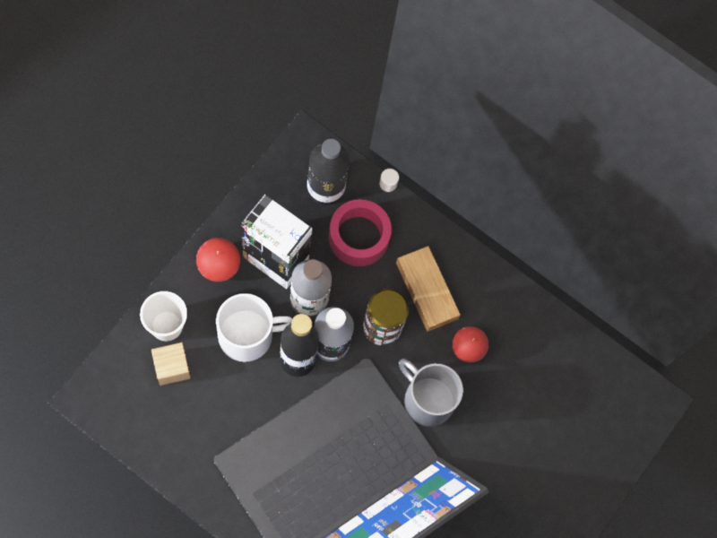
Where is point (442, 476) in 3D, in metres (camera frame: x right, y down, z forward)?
(0.133, 0.330, 2.120)

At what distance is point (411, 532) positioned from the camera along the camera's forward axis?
2004 millimetres

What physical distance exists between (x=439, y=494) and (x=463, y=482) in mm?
42

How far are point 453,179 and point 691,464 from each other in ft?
2.767

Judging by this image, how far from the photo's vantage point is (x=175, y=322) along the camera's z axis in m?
2.235

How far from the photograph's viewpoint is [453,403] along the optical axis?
87.64 inches

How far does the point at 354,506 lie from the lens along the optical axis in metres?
2.156

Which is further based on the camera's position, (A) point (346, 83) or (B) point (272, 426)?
(A) point (346, 83)

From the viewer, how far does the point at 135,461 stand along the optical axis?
2166 millimetres

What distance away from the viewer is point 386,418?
2.202 meters

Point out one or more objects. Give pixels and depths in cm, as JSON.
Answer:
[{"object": "bottle", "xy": [327, 172], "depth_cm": 219.0}]

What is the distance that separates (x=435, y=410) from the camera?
7.287 ft

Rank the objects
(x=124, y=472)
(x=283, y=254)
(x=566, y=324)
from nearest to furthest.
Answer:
(x=283, y=254) < (x=566, y=324) < (x=124, y=472)

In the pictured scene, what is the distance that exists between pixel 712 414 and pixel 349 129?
3.549ft

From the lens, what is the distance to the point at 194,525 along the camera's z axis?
291.9 cm

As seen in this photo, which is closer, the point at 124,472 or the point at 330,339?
the point at 330,339

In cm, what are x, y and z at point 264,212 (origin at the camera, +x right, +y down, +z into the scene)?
(-14.9, -9.0, 212.1)

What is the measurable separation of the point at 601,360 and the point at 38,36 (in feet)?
5.565
